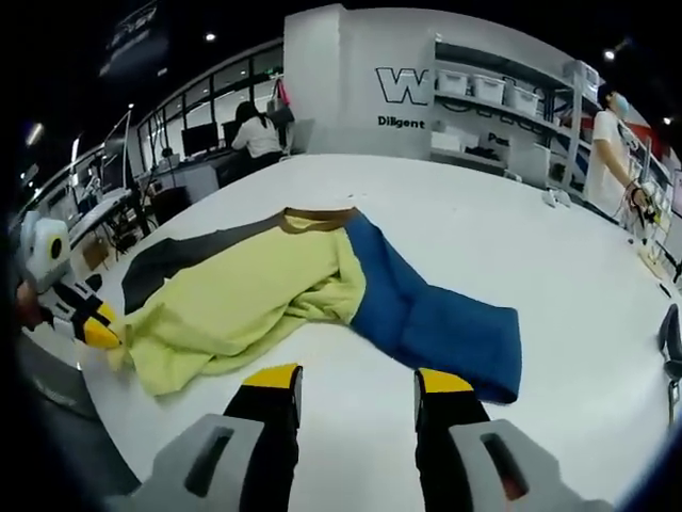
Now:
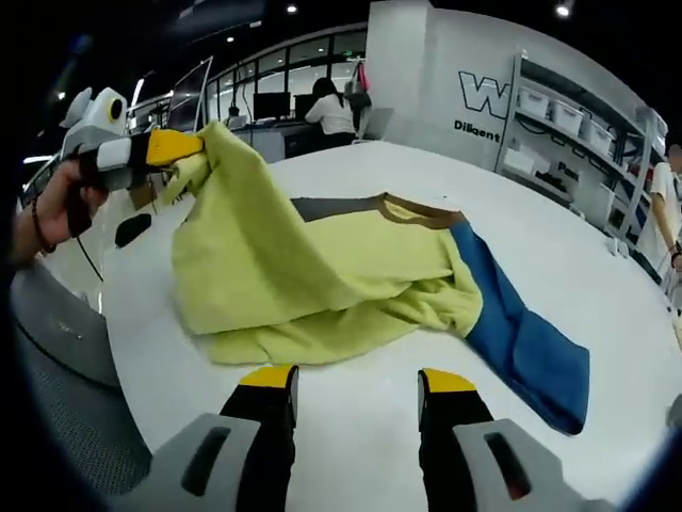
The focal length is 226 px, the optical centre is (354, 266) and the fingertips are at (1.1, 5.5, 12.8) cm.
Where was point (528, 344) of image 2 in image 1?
[424, 319]
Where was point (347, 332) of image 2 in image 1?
[250, 336]
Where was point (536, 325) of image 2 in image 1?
[437, 299]
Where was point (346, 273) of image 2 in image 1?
[247, 289]
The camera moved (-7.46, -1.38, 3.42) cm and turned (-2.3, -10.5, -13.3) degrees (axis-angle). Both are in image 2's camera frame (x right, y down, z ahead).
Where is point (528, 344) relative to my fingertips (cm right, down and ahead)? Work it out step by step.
Match in image 1: (424, 319)
Lens distortion: too large to triangulate
Depth ≈ 16.0 cm
Right of the camera ≈ 16.8 cm
Down from the camera ≈ 7.5 cm
From the fingertips = (right, down, depth) - fingertips = (16.8, 7.5, 16.0) - (1.1, 5.5, 12.8) = (15.7, 2.0, 3.2) cm
Would closing now pinch that exact spot? no
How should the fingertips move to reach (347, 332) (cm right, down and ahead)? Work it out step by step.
Match in image 1: (250, 336)
Lens distortion: too large to triangulate
Depth ≈ 17.8 cm
Right of the camera = (x - centre x) · depth / focal length = (347 - 354) · 17.8 / 226 = -0.6 cm
Down from the camera = (y - centre y) · depth / focal length = (332 - 266) · 17.8 / 226 = 5.2 cm
From the fingertips = (right, down, depth) - fingertips = (-0.6, 5.2, 17.8) - (1.1, 5.5, 12.8) = (-1.7, -0.3, 5.0) cm
Would closing now pinch that exact spot? no
